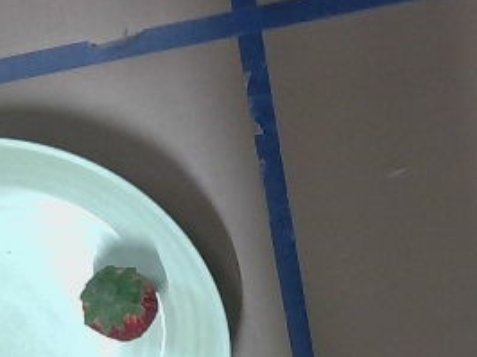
Which way should the wrist camera pan, left or right, to push the strawberry at column 119, row 298 out of the image soonest?
right

If this photo were cropped to just its right half, would most of the strawberry at column 119, row 298 survive the crop?
no

